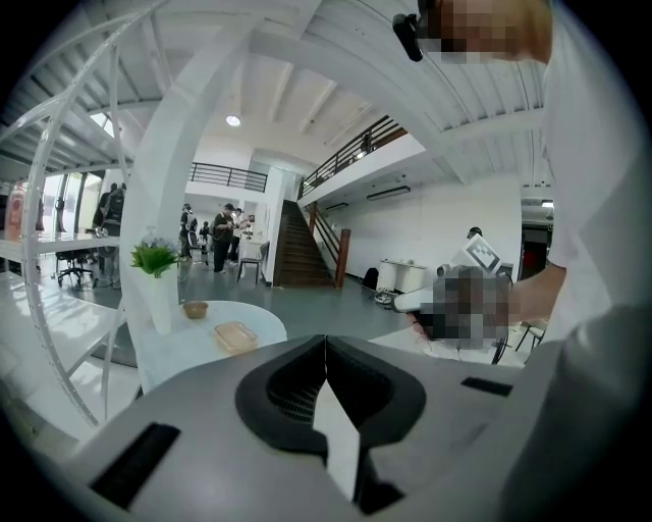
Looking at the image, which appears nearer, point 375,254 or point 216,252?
point 216,252

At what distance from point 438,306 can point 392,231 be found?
3521mm

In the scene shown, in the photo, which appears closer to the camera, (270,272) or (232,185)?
(270,272)

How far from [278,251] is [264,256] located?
43.7 cm

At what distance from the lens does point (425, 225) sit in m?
2.728

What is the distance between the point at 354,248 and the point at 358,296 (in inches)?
71.68

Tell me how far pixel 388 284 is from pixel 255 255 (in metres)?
2.802

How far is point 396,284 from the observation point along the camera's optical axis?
3.158m

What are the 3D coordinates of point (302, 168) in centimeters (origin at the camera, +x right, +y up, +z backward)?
(-92.9, 372.5, -560.6)

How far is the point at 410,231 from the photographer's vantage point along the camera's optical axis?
3.006 meters

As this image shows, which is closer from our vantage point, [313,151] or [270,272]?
[270,272]

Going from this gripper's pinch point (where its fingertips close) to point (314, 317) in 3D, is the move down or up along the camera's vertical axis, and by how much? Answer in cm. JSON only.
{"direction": "down", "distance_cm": 62.0}

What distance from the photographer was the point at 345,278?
424.6cm

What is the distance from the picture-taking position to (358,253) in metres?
4.184

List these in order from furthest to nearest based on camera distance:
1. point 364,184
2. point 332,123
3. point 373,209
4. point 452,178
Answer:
point 332,123, point 373,209, point 364,184, point 452,178

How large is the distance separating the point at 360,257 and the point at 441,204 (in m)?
2.317

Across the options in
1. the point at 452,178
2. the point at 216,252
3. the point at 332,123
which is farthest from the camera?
the point at 332,123

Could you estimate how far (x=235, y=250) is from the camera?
12.890 feet

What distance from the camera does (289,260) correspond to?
3.268 meters

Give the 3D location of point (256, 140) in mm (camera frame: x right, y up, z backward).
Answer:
(-2595, 4571, -4632)

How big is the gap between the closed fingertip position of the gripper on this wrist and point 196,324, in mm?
703

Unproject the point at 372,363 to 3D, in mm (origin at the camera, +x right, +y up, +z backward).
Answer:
(23, -51, -66)

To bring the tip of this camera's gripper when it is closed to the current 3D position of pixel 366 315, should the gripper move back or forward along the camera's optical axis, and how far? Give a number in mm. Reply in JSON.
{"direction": "forward", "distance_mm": 1889}

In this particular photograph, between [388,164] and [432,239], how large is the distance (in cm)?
159.9

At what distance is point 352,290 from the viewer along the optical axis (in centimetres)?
321.4

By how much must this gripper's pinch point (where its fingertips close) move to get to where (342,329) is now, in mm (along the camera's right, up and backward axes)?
(181, -684, -1462)

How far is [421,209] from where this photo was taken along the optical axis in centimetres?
280.3
